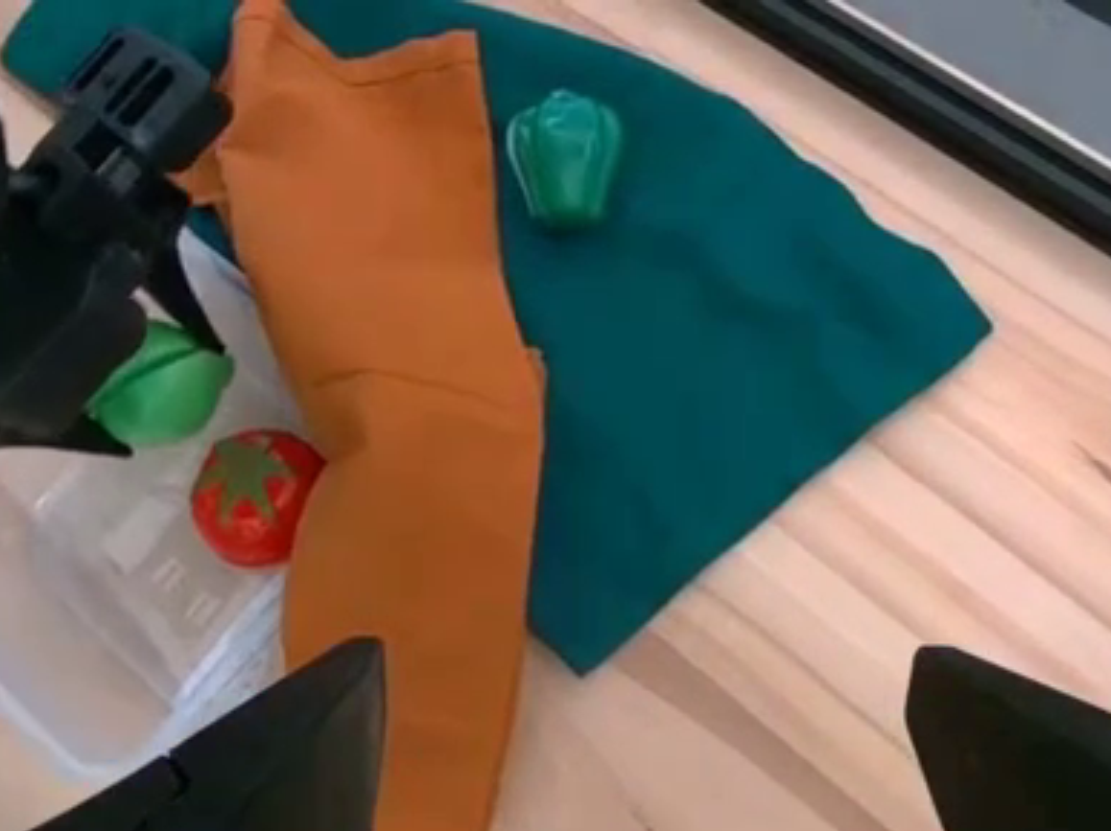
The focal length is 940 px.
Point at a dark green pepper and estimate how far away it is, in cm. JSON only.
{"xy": [562, 153], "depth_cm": 38.8}
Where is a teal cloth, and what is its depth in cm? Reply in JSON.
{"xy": [749, 317], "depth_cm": 39.5}
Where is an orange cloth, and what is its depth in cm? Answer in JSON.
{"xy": [407, 432], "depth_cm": 30.9}
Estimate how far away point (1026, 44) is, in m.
1.39
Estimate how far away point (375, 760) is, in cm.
9.8
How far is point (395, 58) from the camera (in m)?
0.44
